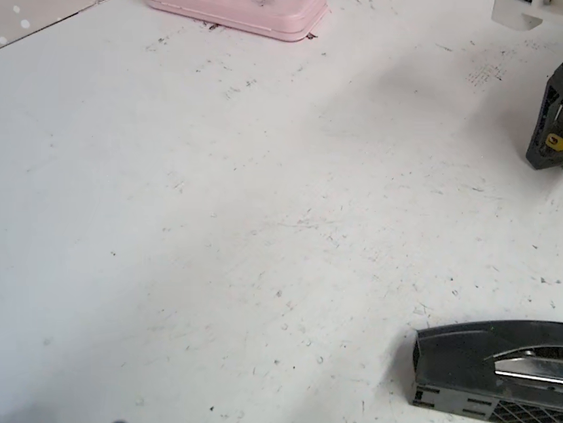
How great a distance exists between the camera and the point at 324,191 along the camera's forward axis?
1.102ft

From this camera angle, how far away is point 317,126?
0.382m

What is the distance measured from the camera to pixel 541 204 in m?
0.306

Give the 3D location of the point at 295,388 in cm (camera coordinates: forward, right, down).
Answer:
(24.9, 1.0, 9.0)

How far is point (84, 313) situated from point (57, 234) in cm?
6.9

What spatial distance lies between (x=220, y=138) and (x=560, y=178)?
0.918 feet

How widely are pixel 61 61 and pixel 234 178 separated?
0.806 ft

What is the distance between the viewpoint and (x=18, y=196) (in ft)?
1.187

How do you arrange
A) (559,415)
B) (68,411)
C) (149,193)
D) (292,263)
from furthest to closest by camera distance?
(149,193) > (292,263) > (68,411) > (559,415)

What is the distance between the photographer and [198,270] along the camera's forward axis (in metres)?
0.304

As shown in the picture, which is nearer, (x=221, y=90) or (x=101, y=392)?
(x=101, y=392)

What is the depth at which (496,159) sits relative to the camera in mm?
337

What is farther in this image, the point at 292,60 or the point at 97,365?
the point at 292,60

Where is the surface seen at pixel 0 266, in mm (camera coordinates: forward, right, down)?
(323, -179, 32)

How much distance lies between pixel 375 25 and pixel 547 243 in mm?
302

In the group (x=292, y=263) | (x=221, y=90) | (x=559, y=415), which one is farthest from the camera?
(x=221, y=90)

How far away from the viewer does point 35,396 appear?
26.6 cm

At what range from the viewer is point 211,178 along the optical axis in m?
0.355

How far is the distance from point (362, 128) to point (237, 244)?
0.147 meters

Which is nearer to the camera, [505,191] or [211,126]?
[505,191]

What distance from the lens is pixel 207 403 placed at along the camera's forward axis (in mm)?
251

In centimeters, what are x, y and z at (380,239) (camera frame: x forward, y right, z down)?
(30.2, 7.0, 1.8)

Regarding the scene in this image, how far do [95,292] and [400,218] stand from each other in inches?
8.11
